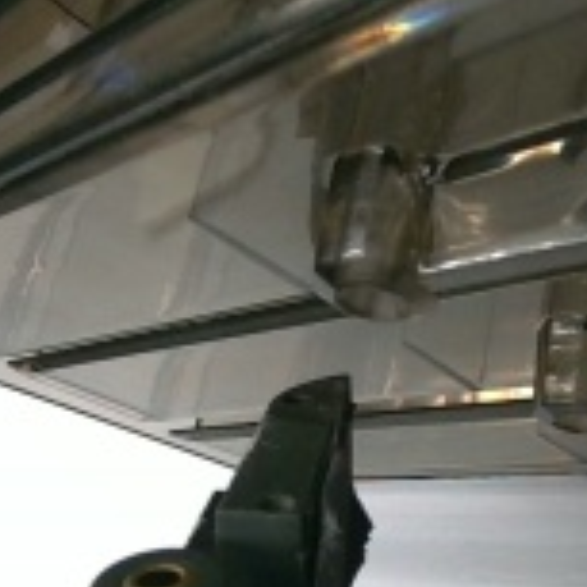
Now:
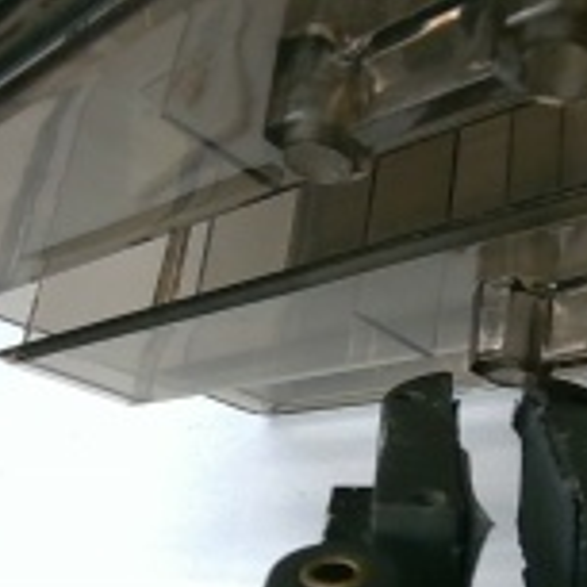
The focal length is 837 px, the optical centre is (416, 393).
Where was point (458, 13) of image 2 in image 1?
[558, 146]
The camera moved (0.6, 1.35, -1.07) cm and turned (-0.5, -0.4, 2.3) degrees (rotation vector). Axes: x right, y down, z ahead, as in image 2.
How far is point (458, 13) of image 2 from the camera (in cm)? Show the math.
Match in image 1: (558, 146)
Lens distortion: small
With the camera's turn undone = (558, 146) rotated by (0.5, 0.4, -2.3) degrees = (554, 132)
Shift in y = 132 - 13 = 119 px
Pixels from centre = 132 - 393 = -261 px
Depth = (focal length * move down - pixels from centre * move ahead) / shift = (837 * 1.35 - (-261) * (-1.07)) / 119 = (1129.95 - 279.27) / 119 = 850.68 / 119 = 7.1 cm
